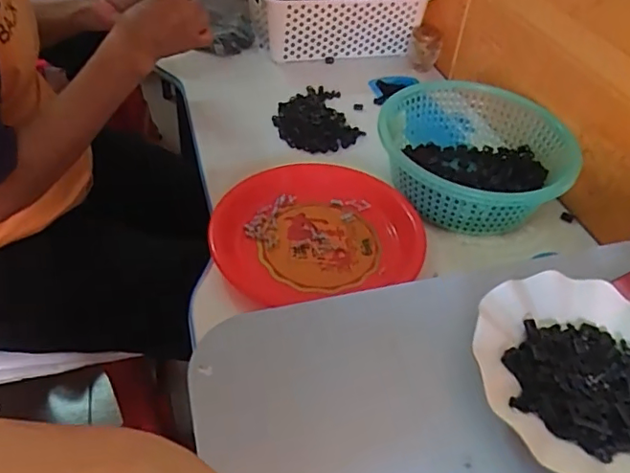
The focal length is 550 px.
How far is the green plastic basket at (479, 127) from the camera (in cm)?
69.6
